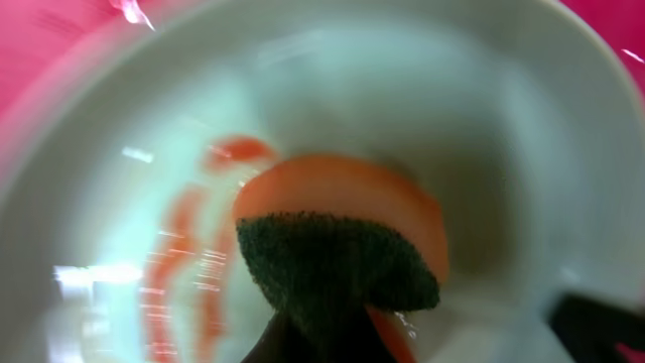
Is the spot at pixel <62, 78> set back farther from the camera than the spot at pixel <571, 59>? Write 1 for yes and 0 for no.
0
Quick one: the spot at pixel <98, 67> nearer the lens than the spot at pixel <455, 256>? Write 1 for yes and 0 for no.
1
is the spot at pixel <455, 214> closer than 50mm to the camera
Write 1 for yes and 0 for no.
0
